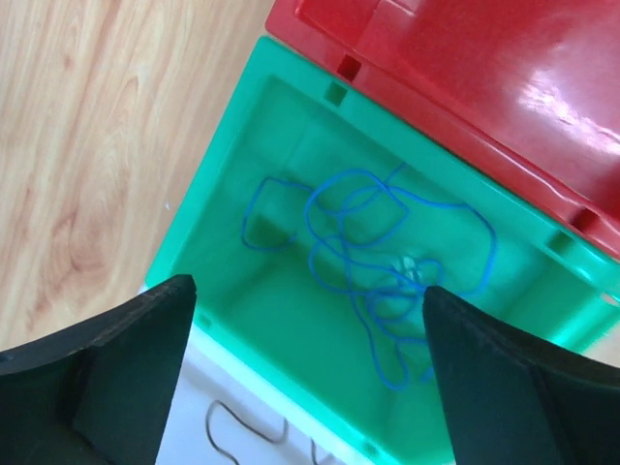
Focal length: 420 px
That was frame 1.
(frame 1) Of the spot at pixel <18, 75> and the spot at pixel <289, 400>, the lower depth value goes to the spot at pixel <289, 400>.
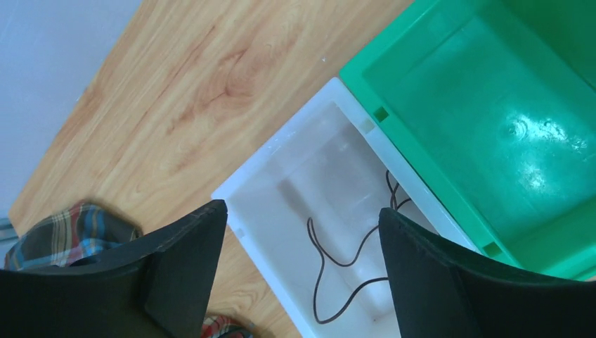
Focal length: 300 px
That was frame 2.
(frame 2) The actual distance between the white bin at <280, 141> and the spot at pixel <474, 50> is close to 0.152 metres.
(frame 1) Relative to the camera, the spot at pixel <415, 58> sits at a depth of 0.202 metres.
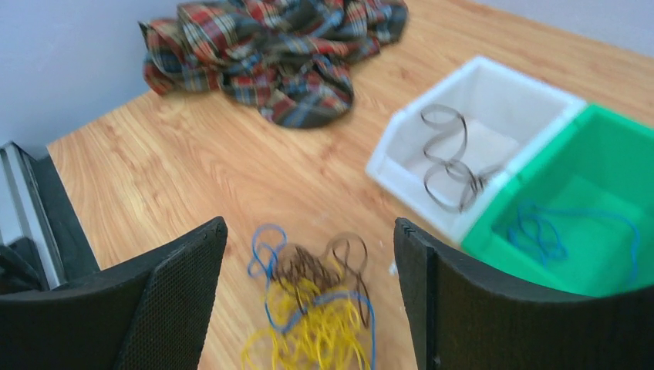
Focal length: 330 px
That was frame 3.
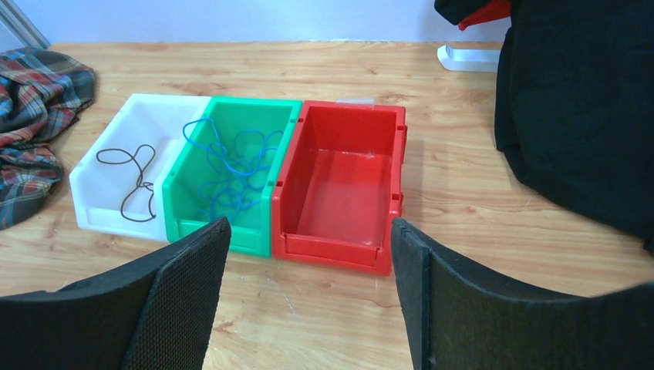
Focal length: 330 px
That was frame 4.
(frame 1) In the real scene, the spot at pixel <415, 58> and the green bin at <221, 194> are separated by 0.114 metres, point to point.
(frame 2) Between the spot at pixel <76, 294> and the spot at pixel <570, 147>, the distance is 0.260 metres.
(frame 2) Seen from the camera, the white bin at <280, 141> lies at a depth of 0.190 metres.
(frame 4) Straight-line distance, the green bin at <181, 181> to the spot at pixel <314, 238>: 0.160 metres.
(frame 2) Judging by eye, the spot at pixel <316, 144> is 0.237 metres from the camera.
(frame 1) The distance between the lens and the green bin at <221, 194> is 0.178 metres.
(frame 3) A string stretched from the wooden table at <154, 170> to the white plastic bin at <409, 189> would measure 0.327 metres.
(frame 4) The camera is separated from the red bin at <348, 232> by 0.375 metres.
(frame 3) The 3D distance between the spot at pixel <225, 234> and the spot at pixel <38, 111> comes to 0.539 metres.
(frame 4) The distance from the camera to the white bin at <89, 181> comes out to 0.383 metres.
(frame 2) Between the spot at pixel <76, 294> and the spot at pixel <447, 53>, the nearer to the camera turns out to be the spot at pixel <76, 294>.
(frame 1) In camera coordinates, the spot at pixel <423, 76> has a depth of 0.203 metres.
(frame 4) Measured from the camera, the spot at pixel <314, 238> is 0.329 metres away.
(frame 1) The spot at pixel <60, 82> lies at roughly 0.275 metres from the camera.
